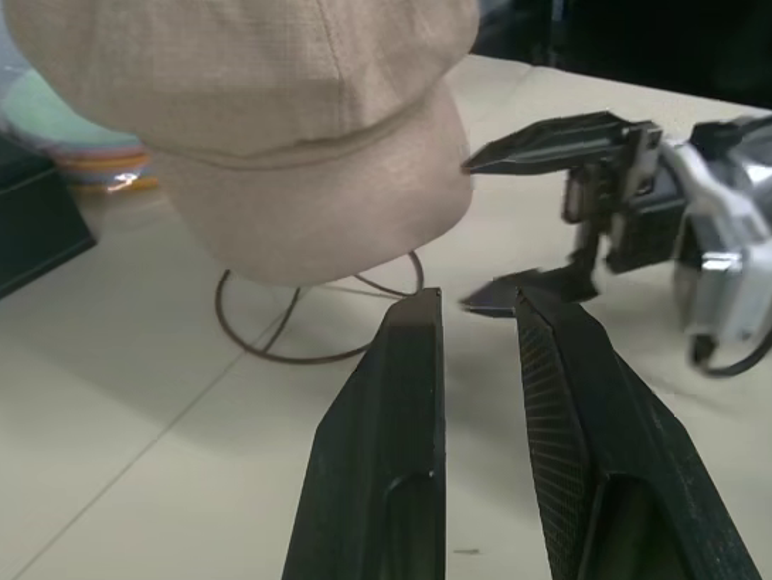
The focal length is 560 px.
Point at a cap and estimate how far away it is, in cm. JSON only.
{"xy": [275, 53], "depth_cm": 19.9}
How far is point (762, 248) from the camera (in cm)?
21.5
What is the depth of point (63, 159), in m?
0.505
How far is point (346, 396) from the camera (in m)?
0.069
